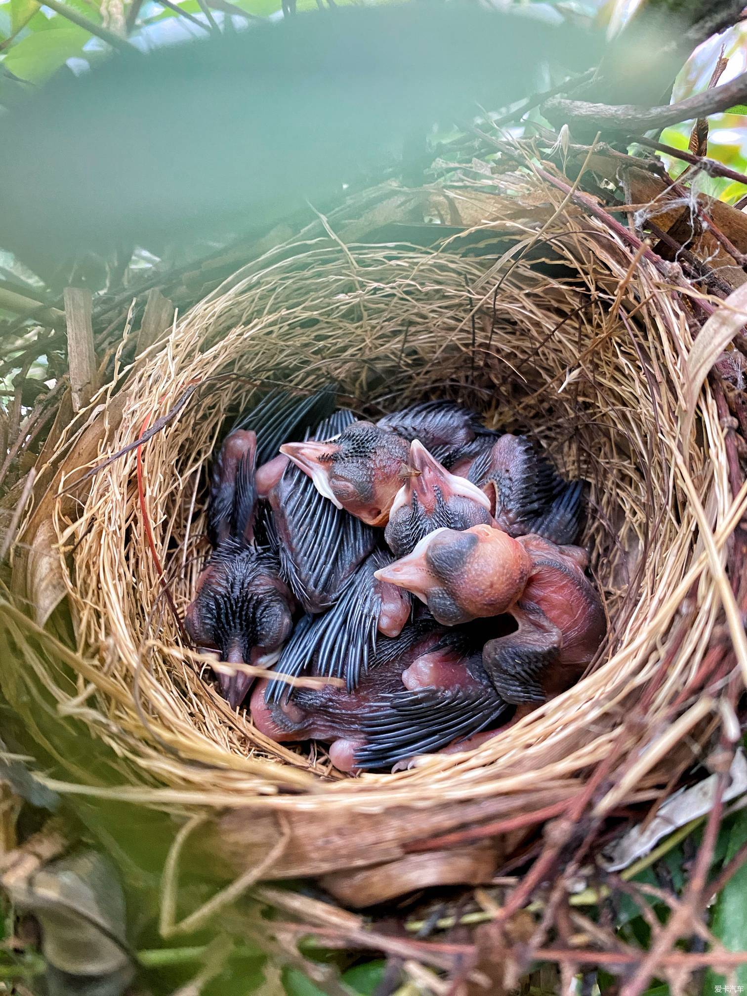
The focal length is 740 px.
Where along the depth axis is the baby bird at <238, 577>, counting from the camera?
10.8 cm
